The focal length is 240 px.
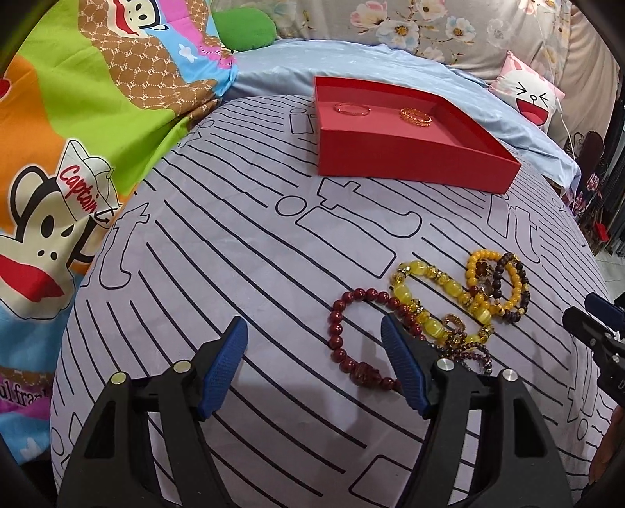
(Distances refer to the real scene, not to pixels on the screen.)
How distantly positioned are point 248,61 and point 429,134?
0.509m

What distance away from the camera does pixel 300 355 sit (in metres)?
0.126

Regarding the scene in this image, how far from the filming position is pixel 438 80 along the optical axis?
54.8 centimetres

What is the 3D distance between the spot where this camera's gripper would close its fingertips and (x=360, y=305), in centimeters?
3.4

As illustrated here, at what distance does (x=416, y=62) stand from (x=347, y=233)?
1.136 metres

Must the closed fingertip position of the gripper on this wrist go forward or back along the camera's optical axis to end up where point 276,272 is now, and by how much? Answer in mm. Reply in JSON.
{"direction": "forward", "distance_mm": 26}

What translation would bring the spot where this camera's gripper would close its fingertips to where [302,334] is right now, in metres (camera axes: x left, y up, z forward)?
(0.005, -0.012, 0.003)

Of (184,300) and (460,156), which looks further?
(460,156)

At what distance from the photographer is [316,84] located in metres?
0.329

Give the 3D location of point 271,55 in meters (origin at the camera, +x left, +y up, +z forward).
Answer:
(0.129, 0.624, 0.558)

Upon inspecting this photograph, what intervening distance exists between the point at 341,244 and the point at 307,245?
24 mm

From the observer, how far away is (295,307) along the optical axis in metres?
0.143

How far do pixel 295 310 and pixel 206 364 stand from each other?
0.240 feet

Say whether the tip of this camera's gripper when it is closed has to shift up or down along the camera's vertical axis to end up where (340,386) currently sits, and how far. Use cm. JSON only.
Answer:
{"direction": "down", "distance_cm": 3.7}

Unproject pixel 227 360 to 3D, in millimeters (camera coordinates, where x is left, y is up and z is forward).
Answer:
(35, -44, 87)

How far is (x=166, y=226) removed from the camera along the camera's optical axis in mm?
175

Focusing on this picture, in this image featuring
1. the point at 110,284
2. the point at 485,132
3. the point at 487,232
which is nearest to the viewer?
the point at 110,284

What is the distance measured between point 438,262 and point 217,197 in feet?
0.630

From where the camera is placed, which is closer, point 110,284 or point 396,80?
point 110,284

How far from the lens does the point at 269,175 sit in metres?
0.219

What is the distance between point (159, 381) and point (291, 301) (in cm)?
9.4

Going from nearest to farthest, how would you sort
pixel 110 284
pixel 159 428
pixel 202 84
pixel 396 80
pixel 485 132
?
pixel 159 428 → pixel 110 284 → pixel 485 132 → pixel 202 84 → pixel 396 80

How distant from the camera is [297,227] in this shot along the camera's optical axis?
0.591 feet

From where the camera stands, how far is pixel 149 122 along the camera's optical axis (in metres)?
0.245

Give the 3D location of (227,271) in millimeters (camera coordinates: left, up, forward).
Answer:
(57, -12, 155)

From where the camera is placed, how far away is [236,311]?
0.139 metres
